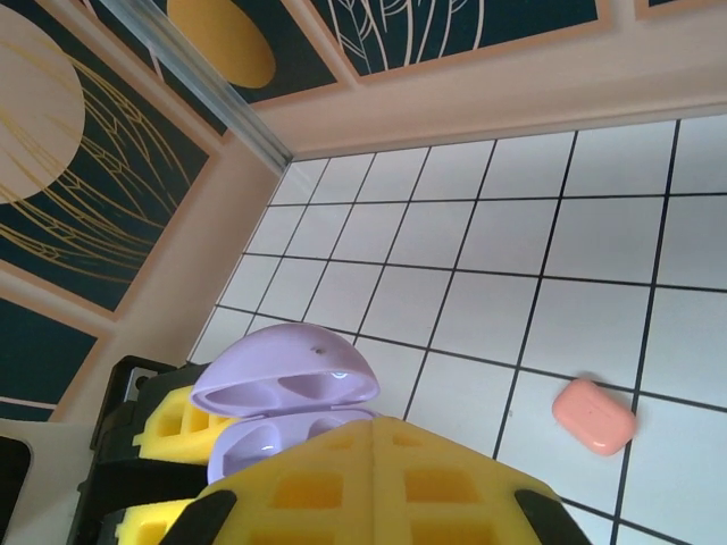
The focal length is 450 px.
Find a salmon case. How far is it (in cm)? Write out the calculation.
Position in the image: (593, 414)
Edge pixels: (577, 439), (609, 398)
Size in the image = sqrt((609 - 577)**2 + (439 - 398)**2) = 52 px
Real size ~ 4.2 cm
Depth = focal length * real size / size in the image = 450 * 4.2 / 52 = 36.3 cm
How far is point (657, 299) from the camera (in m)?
0.394
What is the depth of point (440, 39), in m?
0.532
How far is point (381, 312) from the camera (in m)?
0.552
